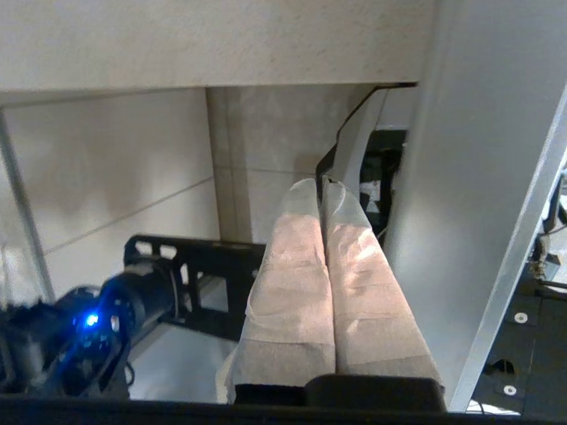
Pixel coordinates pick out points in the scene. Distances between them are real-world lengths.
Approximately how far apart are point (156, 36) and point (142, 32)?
2.1 cm

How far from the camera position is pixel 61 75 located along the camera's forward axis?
519 mm

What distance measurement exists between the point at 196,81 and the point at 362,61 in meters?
0.19

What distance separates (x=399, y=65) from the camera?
333 millimetres

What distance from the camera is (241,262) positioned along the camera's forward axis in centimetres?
43.9

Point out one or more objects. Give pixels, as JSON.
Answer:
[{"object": "grey panel", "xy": [461, 206]}]

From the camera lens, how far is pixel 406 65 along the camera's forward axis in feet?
1.09

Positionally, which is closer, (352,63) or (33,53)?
(352,63)

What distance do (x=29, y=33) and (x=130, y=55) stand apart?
18.4 centimetres

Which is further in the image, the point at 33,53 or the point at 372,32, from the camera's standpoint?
the point at 33,53

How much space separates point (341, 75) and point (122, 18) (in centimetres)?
27.0

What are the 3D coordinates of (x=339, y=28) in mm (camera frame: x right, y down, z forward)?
(50, -165, 339)

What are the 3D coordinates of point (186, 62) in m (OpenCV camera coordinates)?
(-0.108, -0.167, 0.421)

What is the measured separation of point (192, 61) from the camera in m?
0.42

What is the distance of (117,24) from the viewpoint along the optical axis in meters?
0.44

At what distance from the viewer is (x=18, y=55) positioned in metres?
0.54

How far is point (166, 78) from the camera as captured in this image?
442mm
